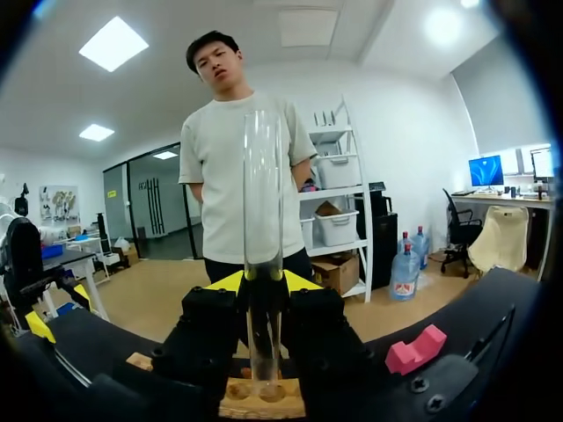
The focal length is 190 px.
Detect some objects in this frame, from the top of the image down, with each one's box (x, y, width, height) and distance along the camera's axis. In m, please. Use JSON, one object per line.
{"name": "white storage shelf", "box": [309, 125, 43, 19], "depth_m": 1.363}
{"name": "white plastic bin", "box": [317, 154, 45, 35], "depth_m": 1.225}
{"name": "white storage shelf", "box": [299, 185, 64, 15], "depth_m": 1.247}
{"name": "white plastic bin", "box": [315, 210, 44, 36], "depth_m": 1.257}
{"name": "white plastic bin", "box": [301, 218, 14, 33], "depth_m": 1.288}
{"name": "blue water jug", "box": [412, 226, 17, 44], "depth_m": 1.395}
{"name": "blue water jug", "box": [397, 231, 16, 23], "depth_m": 1.423}
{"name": "white storage shelf", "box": [308, 239, 60, 19], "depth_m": 1.282}
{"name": "cardboard box", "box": [124, 243, 15, 23], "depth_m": 2.856}
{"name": "blue water jug", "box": [390, 244, 30, 57], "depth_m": 1.105}
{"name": "cardboard box", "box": [311, 252, 48, 43], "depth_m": 1.242}

